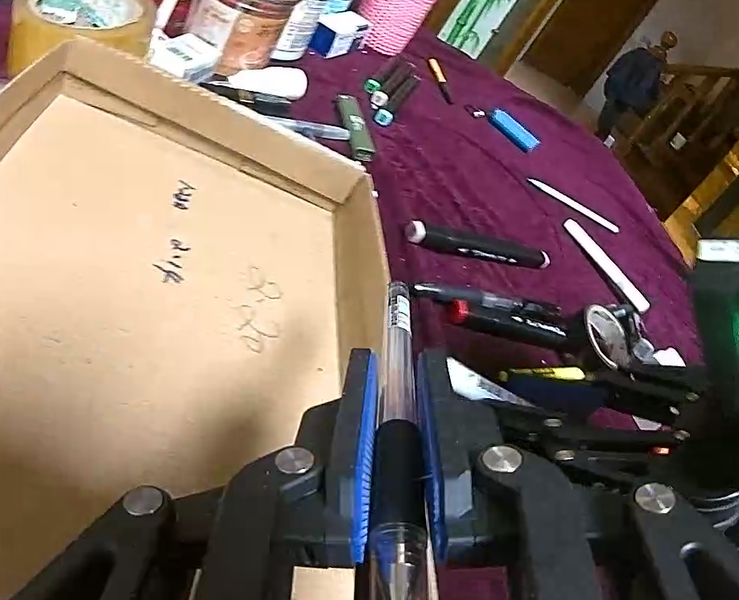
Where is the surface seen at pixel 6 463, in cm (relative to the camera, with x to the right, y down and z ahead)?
(-12.4, 6.1, 13.0)

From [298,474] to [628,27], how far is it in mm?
5597

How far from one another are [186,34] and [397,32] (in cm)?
29.9

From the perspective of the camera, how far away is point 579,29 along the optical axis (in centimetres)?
416.6

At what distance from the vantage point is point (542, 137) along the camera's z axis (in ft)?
2.193

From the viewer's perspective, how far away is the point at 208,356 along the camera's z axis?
0.202 metres

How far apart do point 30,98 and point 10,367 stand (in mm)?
145

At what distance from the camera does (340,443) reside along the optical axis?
3.49 inches

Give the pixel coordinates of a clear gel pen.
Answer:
(398,464)

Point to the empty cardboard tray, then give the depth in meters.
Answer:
(79, 255), 0.192 meters

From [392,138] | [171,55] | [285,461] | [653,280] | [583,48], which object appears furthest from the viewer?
[583,48]

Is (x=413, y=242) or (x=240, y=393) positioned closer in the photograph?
(x=240, y=393)

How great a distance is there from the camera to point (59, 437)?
0.147m

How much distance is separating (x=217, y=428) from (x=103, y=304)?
70 mm

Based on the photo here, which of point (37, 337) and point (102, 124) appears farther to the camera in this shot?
point (102, 124)

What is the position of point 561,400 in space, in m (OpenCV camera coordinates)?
(0.106, 0.059, 0.261)

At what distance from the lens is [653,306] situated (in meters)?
0.487

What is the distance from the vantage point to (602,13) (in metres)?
4.007

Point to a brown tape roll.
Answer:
(79, 22)

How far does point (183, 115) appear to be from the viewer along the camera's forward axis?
260 mm
